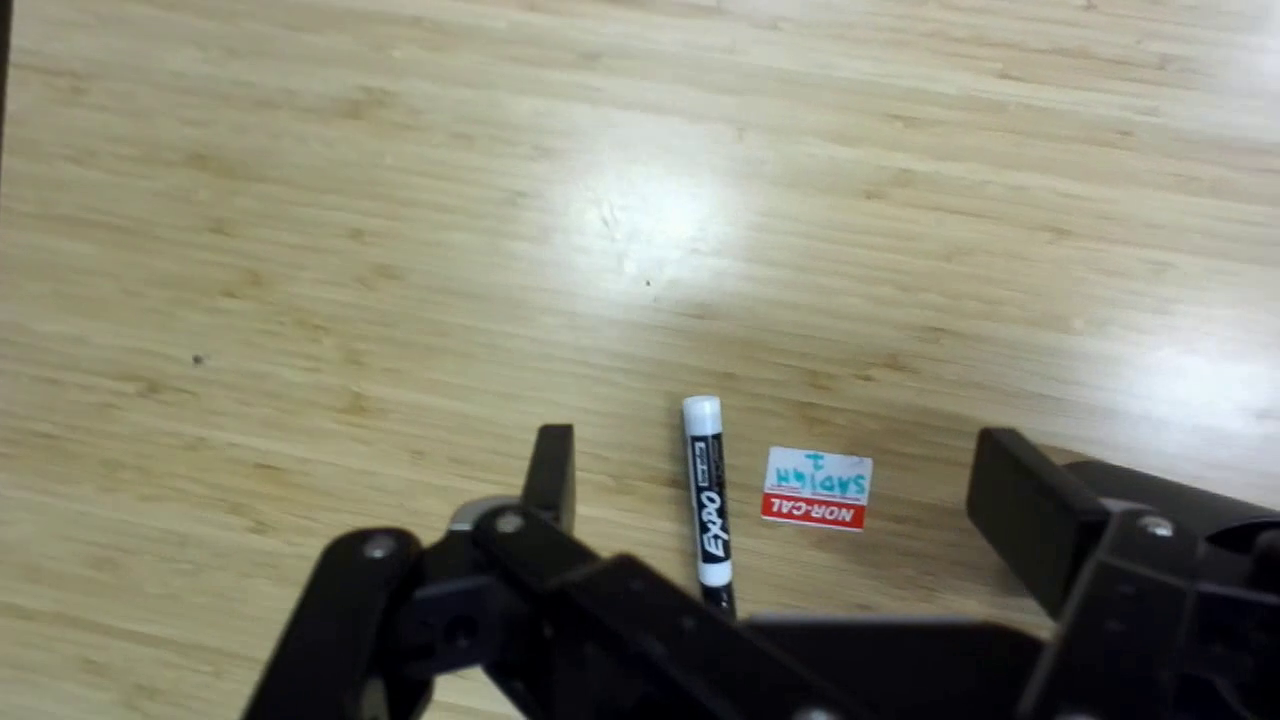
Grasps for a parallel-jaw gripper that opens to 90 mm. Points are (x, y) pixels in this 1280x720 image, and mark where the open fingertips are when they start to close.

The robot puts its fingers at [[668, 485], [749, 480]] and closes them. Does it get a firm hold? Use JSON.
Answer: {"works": true}

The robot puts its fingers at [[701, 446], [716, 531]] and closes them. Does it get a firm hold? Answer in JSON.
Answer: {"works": false, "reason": "too_narrow"}

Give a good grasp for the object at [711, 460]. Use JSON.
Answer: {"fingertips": [[671, 493], [748, 488]]}

